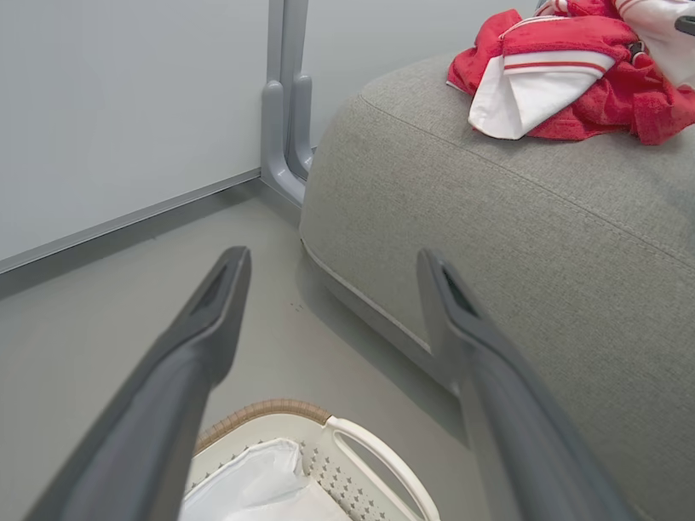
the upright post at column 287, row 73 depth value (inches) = 26.6
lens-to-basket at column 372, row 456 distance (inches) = 13.1
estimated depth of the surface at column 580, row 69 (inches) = 13.3
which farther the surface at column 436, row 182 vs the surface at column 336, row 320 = surface at column 336, row 320
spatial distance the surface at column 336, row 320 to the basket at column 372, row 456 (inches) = 11.6
